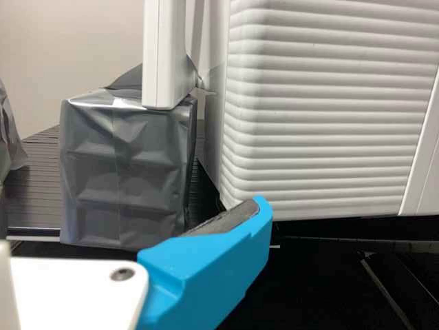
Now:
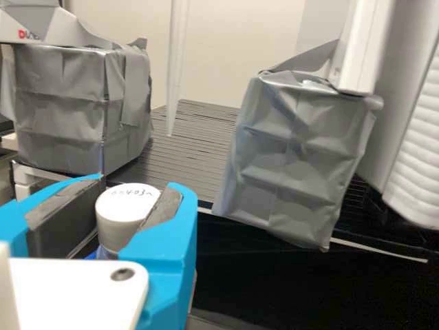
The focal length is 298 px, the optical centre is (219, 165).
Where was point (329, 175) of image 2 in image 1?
[163, 186]
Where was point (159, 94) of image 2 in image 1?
[55, 114]
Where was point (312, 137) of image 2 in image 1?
[135, 153]
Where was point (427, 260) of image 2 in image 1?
[280, 245]
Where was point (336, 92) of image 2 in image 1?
[145, 108]
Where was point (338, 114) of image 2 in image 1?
[153, 128]
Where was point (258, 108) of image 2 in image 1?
[75, 131]
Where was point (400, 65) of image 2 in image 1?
[217, 74]
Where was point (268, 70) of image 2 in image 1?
[103, 88]
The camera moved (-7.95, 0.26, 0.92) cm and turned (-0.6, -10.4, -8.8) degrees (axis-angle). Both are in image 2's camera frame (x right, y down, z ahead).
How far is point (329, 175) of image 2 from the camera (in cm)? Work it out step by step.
In image 1: (163, 186)
Lens distortion: small
Corrected for the turn = (163, 186) rotated by (0.6, 10.4, 8.8) degrees = (215, 178)
Shift in x = 215 - 329 = -114 px
Pixels from centre = 215 - 219 = -4 px
Depth = (focal length · move right - pixels from centre · move ahead) / shift = (298 · (-7.95) - (-4) · 0.92) / (-114) = (-2369.1 - (-3.68)) / (-114) = -2365.42 / (-114) = 20.7 cm
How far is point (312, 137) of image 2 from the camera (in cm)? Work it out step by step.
In image 1: (135, 153)
Lens distortion: small
Corrected for the turn = (135, 153) rotated by (0.6, 10.4, 8.8) degrees = (194, 142)
Shift in x = 194 - 312 = -118 px
Pixels from centre = 194 - 219 = -25 px
Depth = (focal length · move right - pixels from centre · move ahead) / shift = (298 · (-7.95) - (-25) · 0.92) / (-118) = (-2369.1 - (-23)) / (-118) = -2346.1 / (-118) = 19.9 cm
